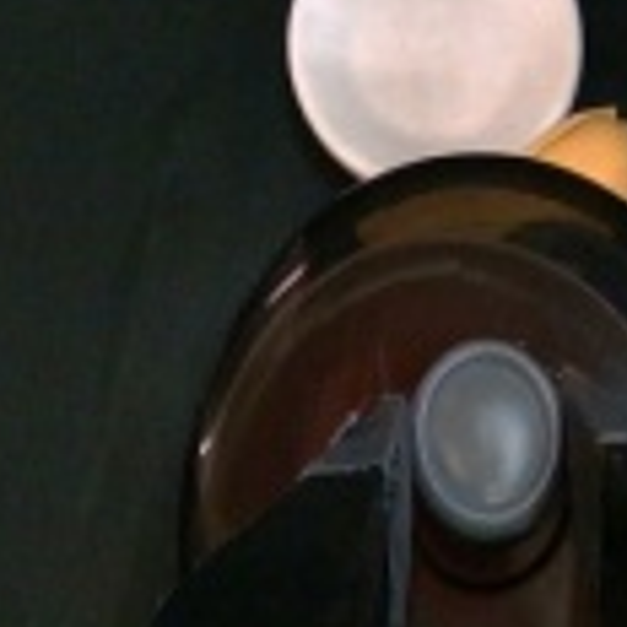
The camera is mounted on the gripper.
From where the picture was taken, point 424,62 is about 297 mm away.
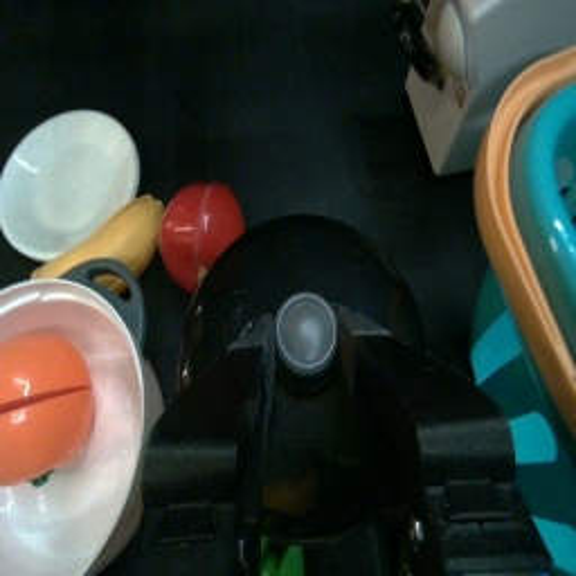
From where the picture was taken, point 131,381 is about 209 mm away.
